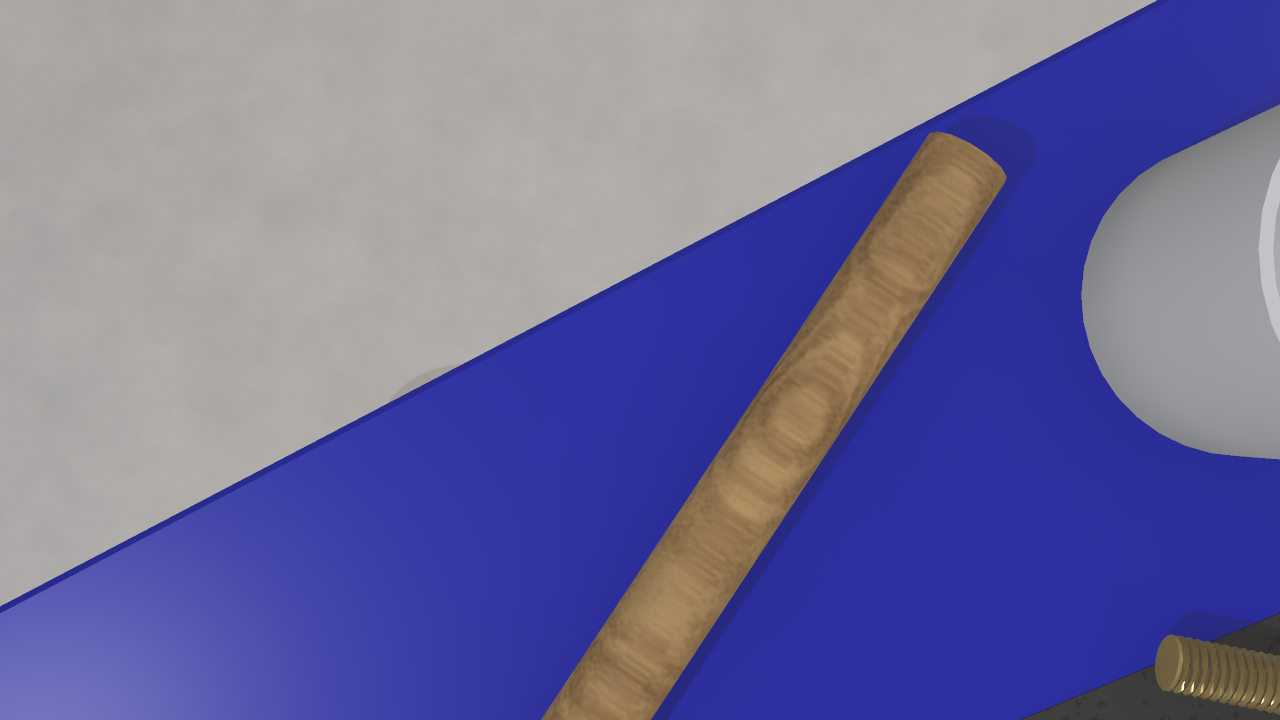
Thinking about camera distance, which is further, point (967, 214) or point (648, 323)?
point (648, 323)

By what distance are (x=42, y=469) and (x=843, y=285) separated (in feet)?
2.75

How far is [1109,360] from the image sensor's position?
14.10 inches

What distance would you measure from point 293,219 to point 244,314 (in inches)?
3.29

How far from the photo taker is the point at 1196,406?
322mm

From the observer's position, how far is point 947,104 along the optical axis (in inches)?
39.77

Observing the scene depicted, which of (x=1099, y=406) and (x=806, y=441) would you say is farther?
(x=1099, y=406)

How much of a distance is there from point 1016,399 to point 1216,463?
0.197 feet

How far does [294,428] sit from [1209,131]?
2.535 feet

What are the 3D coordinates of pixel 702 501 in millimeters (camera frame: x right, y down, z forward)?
(17, 38, 345)

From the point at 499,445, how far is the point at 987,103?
0.17 meters

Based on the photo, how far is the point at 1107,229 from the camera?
0.36 metres

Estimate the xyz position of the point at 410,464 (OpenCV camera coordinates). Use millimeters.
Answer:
(-66, 30, 367)

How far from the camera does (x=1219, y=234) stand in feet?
0.93

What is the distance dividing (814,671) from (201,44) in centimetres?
82.9

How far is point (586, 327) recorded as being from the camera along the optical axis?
36.9cm

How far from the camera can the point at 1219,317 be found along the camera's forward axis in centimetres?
28.5

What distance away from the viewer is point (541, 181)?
39.65 inches

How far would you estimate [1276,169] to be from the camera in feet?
0.87

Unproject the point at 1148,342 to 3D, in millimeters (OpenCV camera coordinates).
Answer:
(130, -4, 327)
